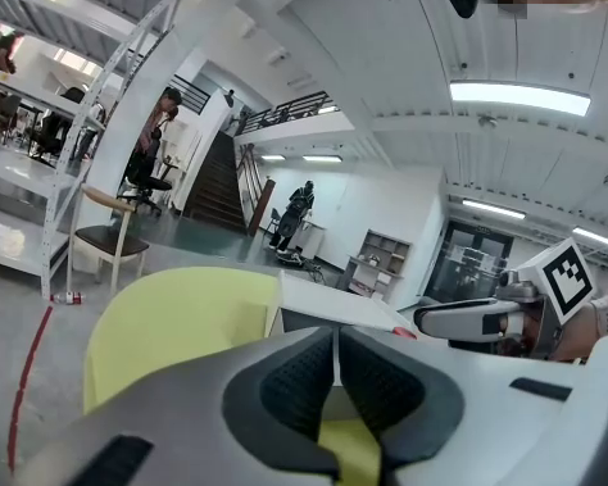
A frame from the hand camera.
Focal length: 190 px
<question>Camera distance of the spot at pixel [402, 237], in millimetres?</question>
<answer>Depth: 3159 millimetres.</answer>
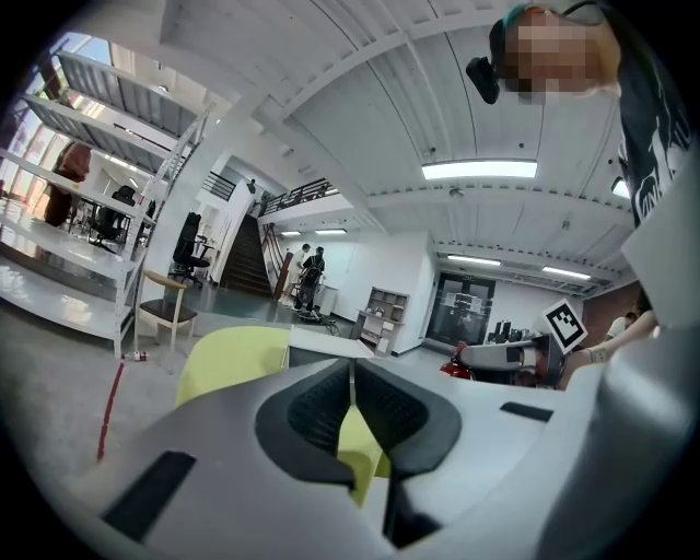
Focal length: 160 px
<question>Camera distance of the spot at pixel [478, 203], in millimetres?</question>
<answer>Depth: 2129 millimetres.</answer>
